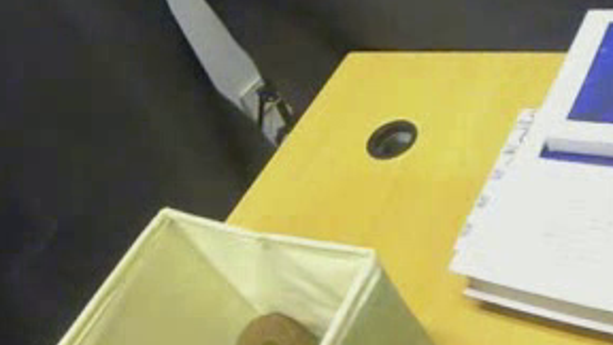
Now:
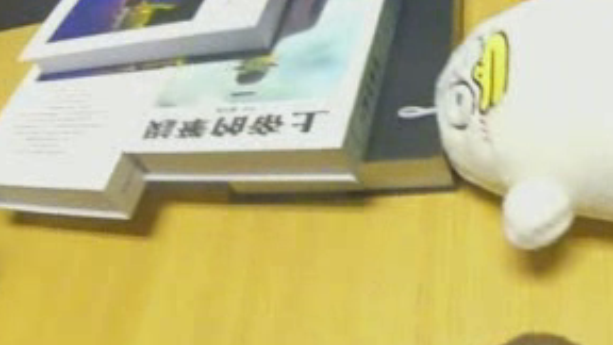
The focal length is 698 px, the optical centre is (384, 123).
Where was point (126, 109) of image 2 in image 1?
out of view
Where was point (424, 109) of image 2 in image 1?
out of view
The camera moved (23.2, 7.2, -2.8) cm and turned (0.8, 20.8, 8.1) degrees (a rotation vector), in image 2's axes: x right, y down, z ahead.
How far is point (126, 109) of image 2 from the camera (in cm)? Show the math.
In image 1: out of view, so can't triangulate
Depth by eye ~ 48.5 cm
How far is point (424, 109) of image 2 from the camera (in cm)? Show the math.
In image 1: out of view, so can't triangulate
Depth by eye ~ 45.2 cm
